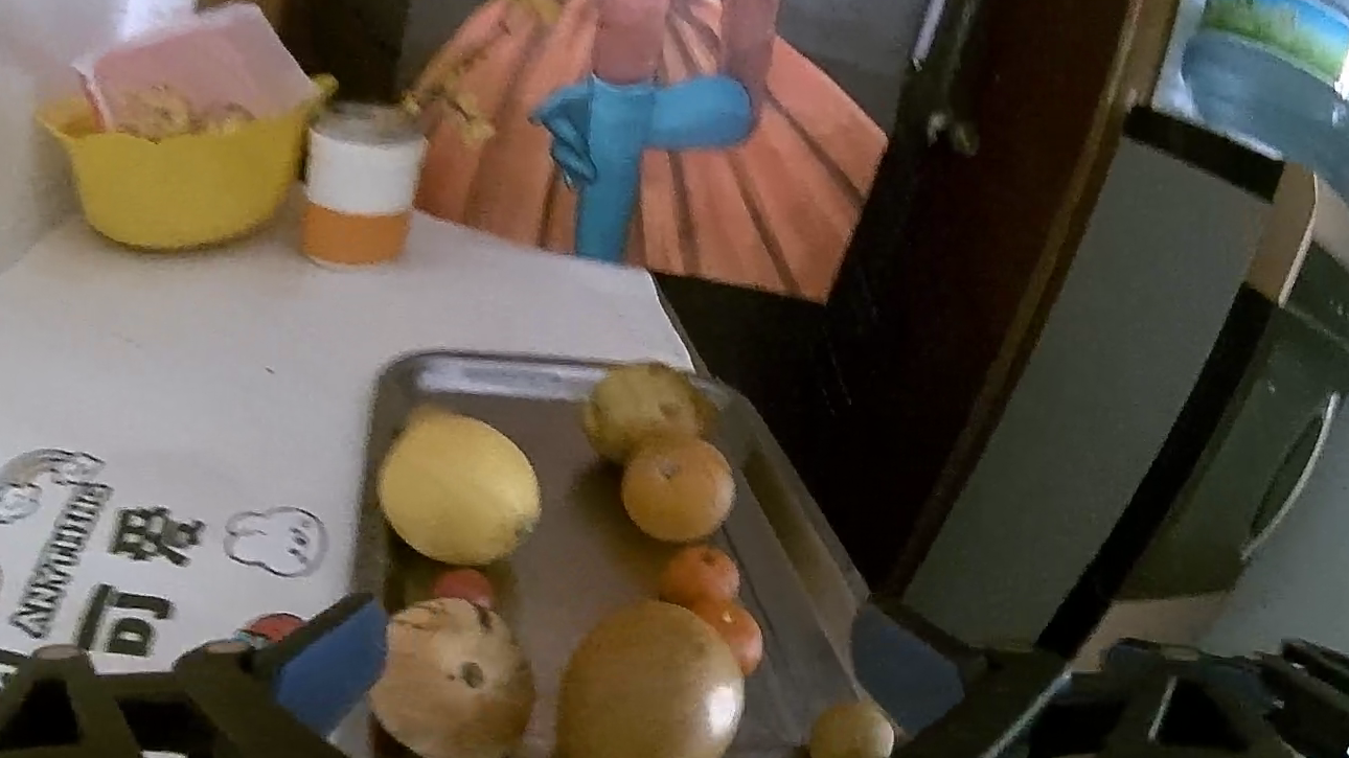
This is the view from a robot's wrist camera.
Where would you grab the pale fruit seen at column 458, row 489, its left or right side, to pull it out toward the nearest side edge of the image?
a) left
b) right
a
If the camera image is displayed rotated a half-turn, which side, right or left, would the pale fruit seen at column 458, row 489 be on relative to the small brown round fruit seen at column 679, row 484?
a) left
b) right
b
